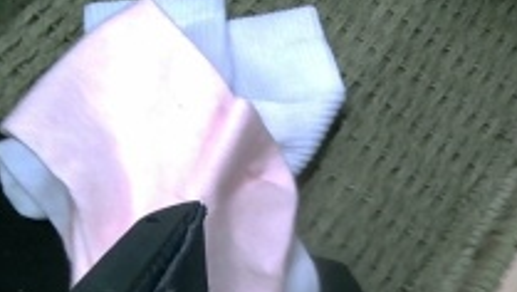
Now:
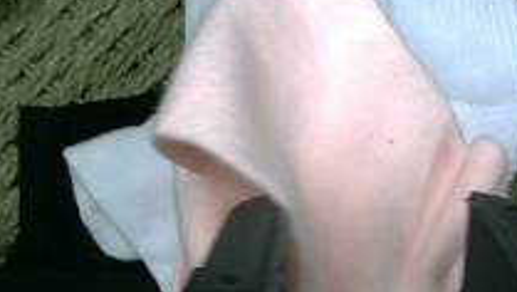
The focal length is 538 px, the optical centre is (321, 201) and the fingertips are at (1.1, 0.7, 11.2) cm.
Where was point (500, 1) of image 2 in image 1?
[311, 39]
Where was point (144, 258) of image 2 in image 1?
[49, 214]
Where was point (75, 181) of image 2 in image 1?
[0, 166]
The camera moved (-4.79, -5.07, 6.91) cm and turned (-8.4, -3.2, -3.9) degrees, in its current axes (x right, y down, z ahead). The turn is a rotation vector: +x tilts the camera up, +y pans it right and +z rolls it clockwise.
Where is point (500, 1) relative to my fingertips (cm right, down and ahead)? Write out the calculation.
In image 1: (311, 39)
Lens distortion: small
Corrected for the turn = (311, 39) rotated by (8.4, 3.2, 3.9) degrees = (356, -51)
Parallax in x = 356 - 500 = -144 px
Pixels from centre = 356 - 321 = 35 px
Depth = (focal length × move right - pixels from centre × move ahead) / parallax = (538 × (-4.79) - 35 × 6.91) / (-144) = (-2577.02 - 241.85) / (-144) = -2818.87 / (-144) = 19.6 cm
Right of the camera = (x - centre x) × depth / focal length = (500 - 321) × 19.6 / 538 = 6.5 cm
Down from the camera = (y - centre y) × depth / focal length = (1 - 201) × 19.6 / 538 = -7.3 cm
From the fingertips = (right, down, depth) - fingertips = (6.5, -7.3, 19.6) - (1.1, 0.7, 11.2) = (5.4, -8.0, 8.4) cm
Between the fingers? no
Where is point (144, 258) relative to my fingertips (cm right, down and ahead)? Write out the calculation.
In image 1: (49, 214)
Lens distortion: small
Corrected for the turn = (49, 214) rotated by (8.4, 3.2, 3.9) degrees = (86, 118)
Parallax in y = 118 - 258 = -140 px
Pixels from centre = 118 - 201 = -83 px
Depth = (focal length × move down - pixels from centre × move ahead) / parallax = (538 × (-5.07) - (-83) × 6.91) / (-140) = (-2727.66 - (-573.53)) / (-140) = -2154.13 / (-140) = 15.4 cm
Right of the camera = (x - centre x) × depth / focal length = (144 - 321) × 15.4 / 538 = -5.1 cm
Down from the camera = (y - centre y) × depth / focal length = (258 - 201) × 15.4 / 538 = 1.6 cm
From the fingertips = (right, down, depth) - fingertips = (-5.1, 1.6, 15.4) - (1.1, 0.7, 11.2) = (-6.2, 0.9, 4.2) cm
Between the fingers? no
